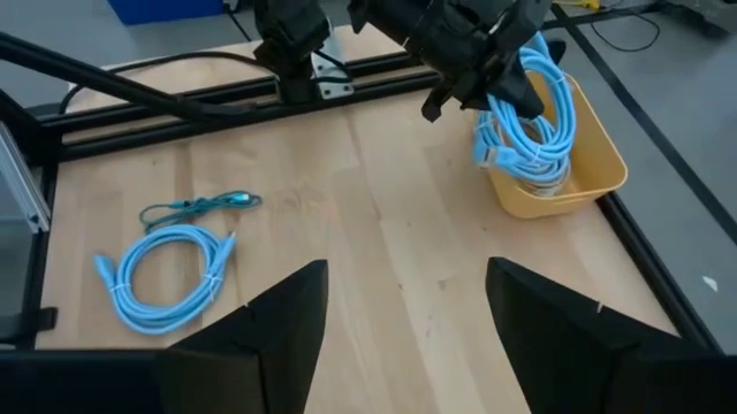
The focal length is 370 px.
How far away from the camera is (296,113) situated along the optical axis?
1.904 feet

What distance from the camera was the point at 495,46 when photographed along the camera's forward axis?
12.65 inches

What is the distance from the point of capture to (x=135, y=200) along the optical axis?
0.505 meters

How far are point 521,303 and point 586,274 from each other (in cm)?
45.6

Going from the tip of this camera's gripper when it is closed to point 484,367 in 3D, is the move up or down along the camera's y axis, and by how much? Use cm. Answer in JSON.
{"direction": "down", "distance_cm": 15.8}

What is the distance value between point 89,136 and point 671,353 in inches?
26.66

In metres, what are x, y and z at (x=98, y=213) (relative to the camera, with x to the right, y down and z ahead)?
(-0.364, 0.005, 0.496)

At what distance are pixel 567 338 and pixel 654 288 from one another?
19.83 inches

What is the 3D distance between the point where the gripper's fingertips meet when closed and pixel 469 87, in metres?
0.319

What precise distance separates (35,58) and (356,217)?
398mm

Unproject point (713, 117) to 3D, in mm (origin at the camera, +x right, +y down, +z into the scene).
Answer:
(1657, -444, 1786)

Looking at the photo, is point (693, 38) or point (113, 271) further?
point (693, 38)

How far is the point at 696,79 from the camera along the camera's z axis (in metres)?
1.907

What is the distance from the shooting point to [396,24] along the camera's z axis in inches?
13.78

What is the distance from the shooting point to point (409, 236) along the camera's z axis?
1.604ft

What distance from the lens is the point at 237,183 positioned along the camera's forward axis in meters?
0.522

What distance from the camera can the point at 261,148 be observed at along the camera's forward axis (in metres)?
0.551

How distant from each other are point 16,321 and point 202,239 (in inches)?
8.51

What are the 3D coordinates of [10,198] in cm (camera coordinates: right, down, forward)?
(-47.3, -1.5, 48.8)

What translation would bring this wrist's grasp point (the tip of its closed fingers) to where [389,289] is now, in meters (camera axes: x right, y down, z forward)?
(0.014, 0.079, 0.347)

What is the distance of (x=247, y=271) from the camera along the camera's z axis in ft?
1.519

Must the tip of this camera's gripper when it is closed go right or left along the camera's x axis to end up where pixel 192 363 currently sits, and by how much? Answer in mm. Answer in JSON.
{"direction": "left", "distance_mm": 30}

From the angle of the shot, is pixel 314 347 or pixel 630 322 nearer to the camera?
pixel 630 322

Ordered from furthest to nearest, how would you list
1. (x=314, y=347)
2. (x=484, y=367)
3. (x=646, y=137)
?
(x=646, y=137) > (x=484, y=367) > (x=314, y=347)

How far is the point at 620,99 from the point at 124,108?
2.071 metres

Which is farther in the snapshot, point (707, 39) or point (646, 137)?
point (707, 39)

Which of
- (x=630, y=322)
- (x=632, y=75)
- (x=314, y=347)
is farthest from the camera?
(x=632, y=75)
